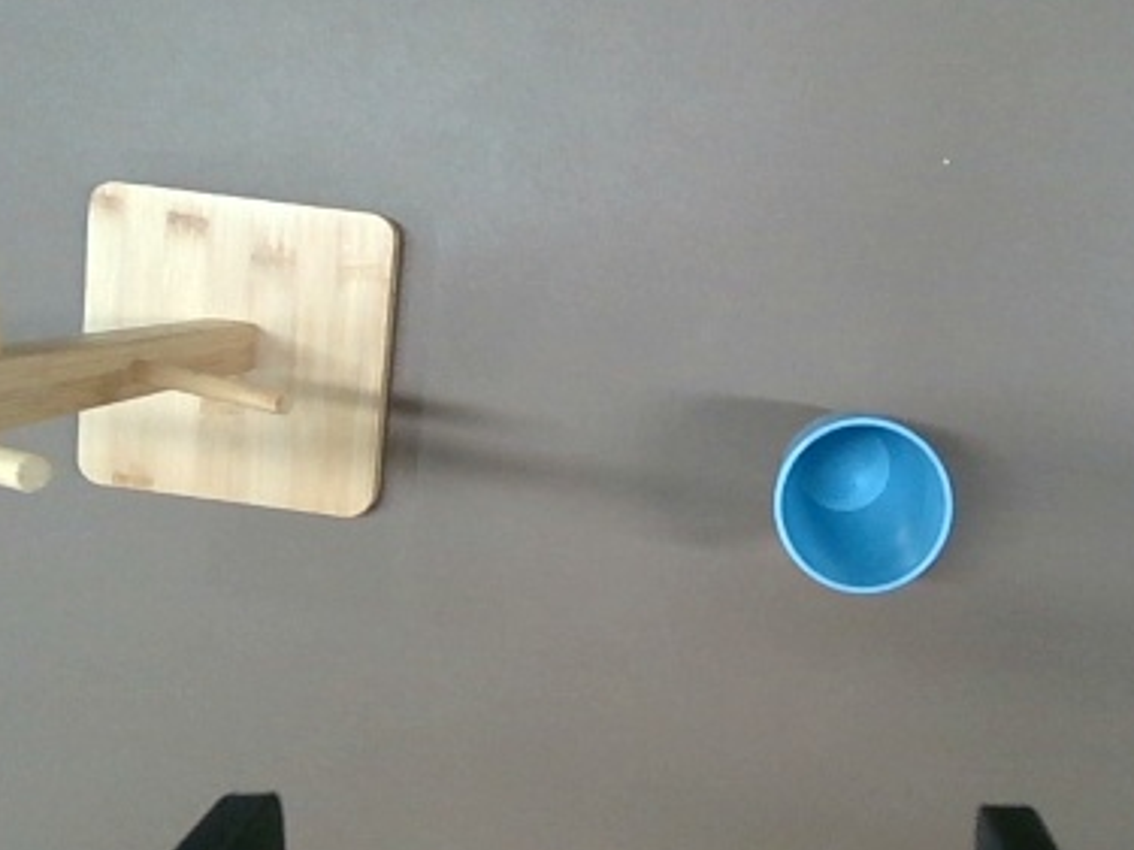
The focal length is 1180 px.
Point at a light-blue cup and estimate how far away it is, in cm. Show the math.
Position in the image: (860, 482)
Endpoints: (775, 503), (951, 503)
Size in the image = 951 - 775 = 176 px
Actual size ≈ 8.9 cm
Depth = focal length × actual size / size in the image = 1180 × 8.9 / 176 = 59.7 cm
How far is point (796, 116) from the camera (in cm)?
59.7
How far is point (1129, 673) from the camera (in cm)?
63.4
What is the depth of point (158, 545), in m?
0.639
